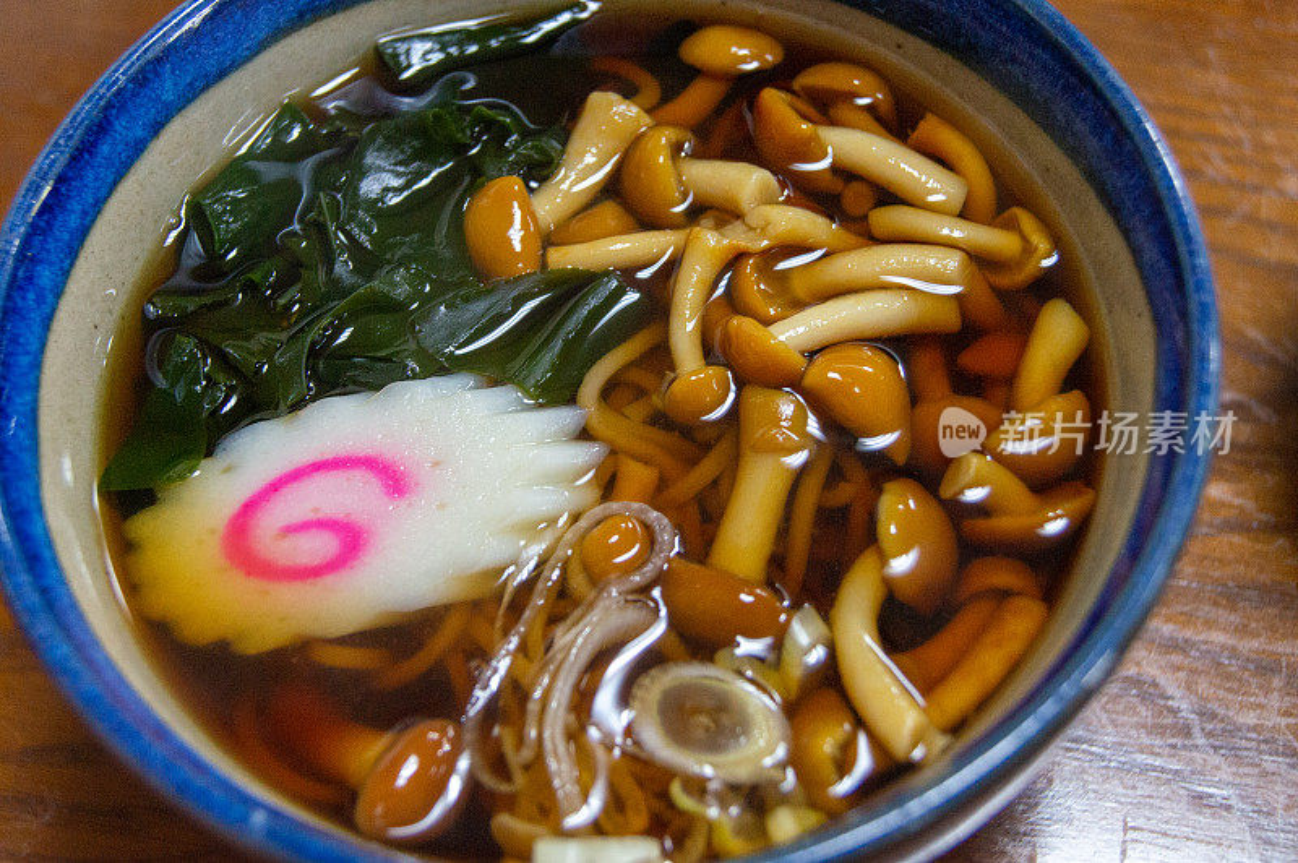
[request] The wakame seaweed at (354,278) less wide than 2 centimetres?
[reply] no
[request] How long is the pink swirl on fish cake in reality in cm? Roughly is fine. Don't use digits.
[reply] three centimetres
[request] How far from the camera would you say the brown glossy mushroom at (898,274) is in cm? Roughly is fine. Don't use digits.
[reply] twenty-one centimetres
